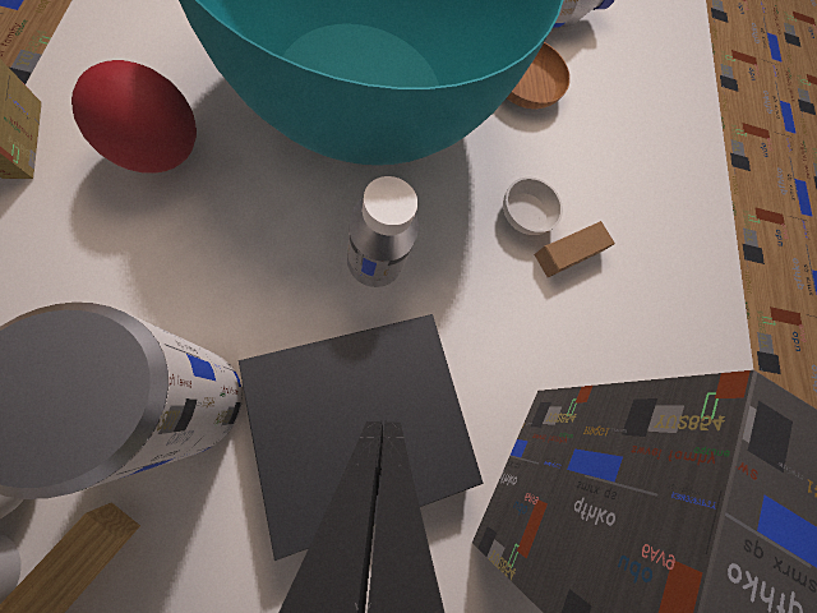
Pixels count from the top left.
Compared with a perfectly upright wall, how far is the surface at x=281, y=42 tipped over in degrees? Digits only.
45
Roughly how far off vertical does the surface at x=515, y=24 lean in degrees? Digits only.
14
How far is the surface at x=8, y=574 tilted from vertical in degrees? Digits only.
0
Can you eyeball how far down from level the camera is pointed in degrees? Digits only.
71
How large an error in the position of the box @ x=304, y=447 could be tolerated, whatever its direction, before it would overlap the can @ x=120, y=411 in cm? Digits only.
0.6
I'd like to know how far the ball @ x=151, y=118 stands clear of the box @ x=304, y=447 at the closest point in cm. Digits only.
14.3
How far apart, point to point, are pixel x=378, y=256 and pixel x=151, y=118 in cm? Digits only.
16.2
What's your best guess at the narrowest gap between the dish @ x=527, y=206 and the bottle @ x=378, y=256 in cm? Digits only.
9.2
